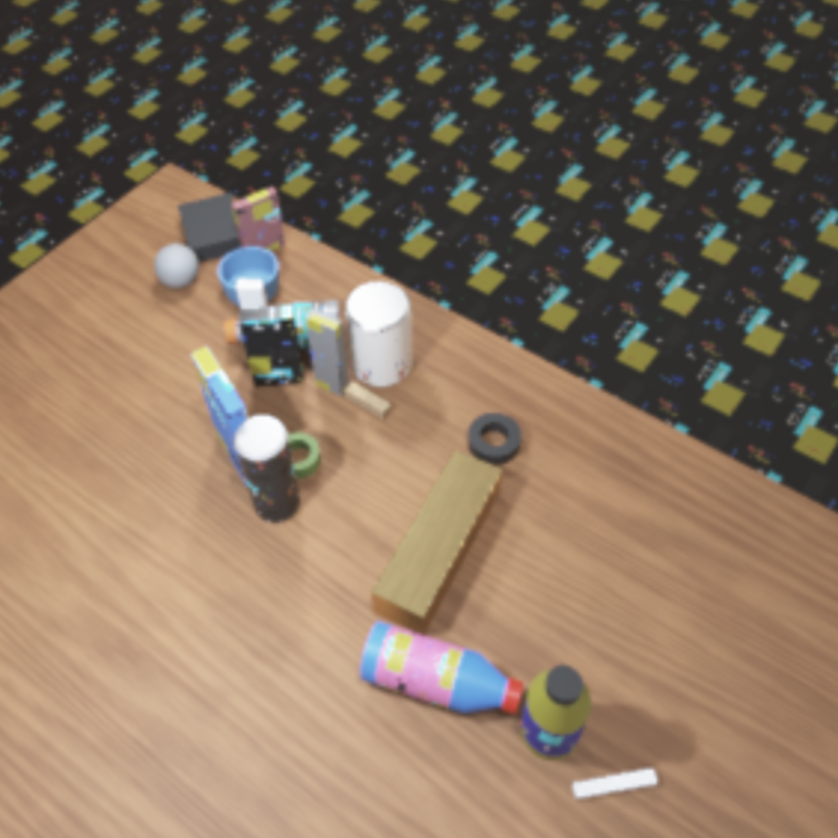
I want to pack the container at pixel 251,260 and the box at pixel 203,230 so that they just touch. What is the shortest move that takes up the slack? 1.2 inches
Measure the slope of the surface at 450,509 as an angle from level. 0°
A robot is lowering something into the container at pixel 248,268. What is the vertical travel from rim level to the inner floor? 1.3 inches
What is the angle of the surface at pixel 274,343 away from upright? 0°
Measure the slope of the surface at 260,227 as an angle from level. 90°
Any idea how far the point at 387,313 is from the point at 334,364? 3.4 inches
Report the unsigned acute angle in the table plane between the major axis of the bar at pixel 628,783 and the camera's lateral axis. 11°
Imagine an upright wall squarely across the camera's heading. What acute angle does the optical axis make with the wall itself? 36°
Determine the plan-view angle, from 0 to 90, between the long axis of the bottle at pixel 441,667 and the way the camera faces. 72°
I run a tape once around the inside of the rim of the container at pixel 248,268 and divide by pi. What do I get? 2.8 inches
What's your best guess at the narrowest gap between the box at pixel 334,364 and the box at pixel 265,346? 0.6 inches
